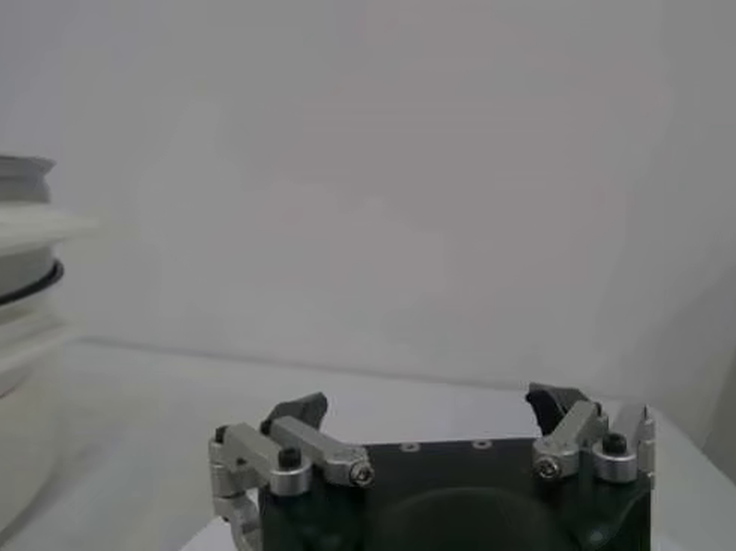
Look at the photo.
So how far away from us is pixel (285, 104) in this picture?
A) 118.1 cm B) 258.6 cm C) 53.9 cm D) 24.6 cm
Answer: C
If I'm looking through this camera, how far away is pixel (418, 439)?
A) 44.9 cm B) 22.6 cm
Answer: A
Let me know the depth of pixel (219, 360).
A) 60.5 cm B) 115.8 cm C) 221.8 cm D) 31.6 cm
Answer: A
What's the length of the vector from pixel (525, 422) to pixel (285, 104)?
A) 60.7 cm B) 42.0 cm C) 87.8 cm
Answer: B
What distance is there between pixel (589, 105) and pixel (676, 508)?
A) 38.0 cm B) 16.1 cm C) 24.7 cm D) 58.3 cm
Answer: A
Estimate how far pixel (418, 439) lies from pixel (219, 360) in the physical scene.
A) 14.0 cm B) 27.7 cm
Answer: B
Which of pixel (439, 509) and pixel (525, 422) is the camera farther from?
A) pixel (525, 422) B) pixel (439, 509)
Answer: A
